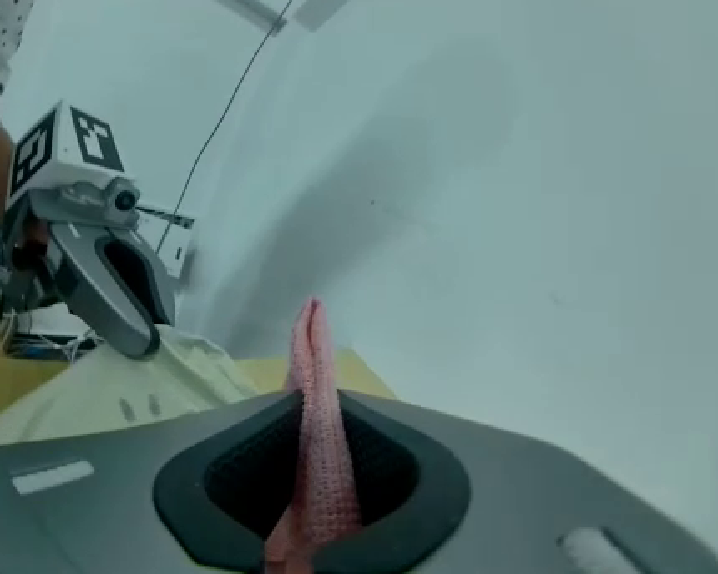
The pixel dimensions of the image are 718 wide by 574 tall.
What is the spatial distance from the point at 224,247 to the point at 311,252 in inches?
17.53

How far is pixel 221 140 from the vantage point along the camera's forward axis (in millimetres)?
718

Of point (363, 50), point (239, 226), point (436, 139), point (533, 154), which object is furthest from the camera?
point (239, 226)

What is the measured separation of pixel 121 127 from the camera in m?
0.473

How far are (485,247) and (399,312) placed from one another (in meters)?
0.163

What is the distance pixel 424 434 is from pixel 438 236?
0.349m

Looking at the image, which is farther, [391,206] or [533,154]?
[391,206]

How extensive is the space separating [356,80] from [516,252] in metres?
0.529

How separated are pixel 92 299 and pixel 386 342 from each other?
1.288 ft

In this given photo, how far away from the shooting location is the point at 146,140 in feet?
1.803

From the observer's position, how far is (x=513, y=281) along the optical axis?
0.317m

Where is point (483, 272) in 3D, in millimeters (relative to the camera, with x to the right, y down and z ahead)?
(174, -18, 343)

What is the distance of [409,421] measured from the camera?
0.276 feet

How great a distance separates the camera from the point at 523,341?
0.997 ft

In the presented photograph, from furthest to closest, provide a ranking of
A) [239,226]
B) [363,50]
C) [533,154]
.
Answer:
1. [239,226]
2. [363,50]
3. [533,154]

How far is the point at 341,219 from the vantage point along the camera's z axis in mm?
500

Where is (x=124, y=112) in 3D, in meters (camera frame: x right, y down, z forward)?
(-0.692, -0.529, 0.456)

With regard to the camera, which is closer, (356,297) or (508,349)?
(508,349)

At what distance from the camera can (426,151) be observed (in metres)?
0.400

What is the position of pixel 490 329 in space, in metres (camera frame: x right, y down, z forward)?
(0.178, 0.058, 0.331)

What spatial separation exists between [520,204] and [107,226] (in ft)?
1.512

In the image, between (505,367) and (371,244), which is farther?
(371,244)

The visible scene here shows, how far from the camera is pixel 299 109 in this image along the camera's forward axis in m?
0.614
